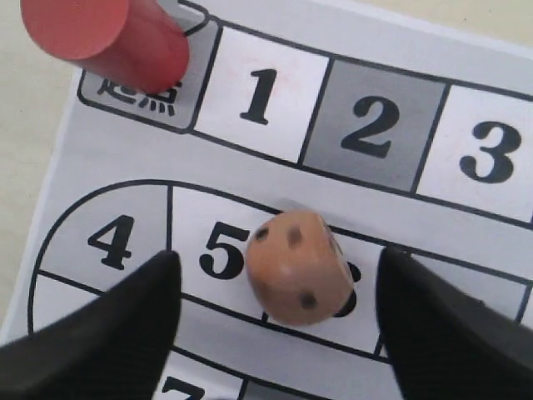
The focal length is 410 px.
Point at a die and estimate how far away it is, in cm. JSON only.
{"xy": [297, 267], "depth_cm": 13.4}
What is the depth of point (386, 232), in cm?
16.4
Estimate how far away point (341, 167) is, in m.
0.166
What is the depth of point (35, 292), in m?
0.183
